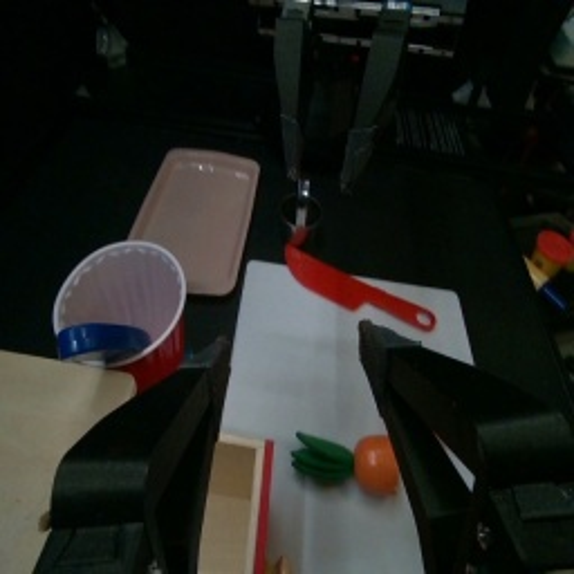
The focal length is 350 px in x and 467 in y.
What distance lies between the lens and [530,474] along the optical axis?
72mm

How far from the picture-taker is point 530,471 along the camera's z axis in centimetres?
7.1

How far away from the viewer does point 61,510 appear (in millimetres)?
68

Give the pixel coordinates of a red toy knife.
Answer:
(346, 288)

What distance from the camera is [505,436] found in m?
0.072

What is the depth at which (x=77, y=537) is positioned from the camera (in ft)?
0.225

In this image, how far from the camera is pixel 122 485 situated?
0.227ft

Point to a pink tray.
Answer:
(191,214)

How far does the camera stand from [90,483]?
69 mm

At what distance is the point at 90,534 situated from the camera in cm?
6.9
